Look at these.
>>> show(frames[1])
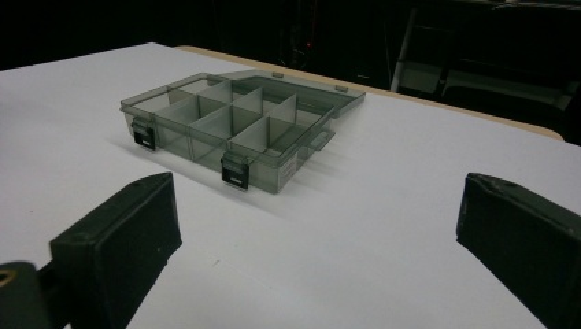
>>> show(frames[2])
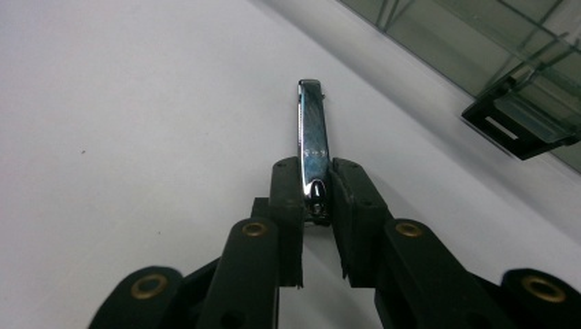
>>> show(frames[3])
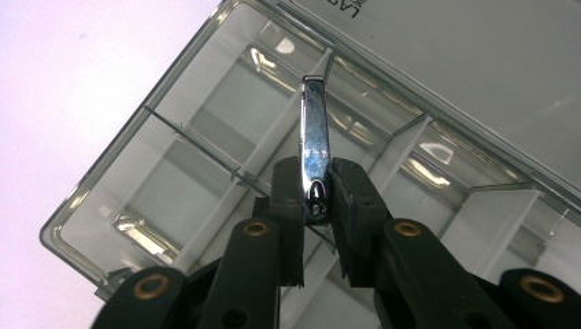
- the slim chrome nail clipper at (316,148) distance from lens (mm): 91
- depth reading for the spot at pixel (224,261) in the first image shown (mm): 207
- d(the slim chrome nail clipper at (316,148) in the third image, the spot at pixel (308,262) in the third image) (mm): 82
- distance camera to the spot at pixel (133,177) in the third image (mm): 156
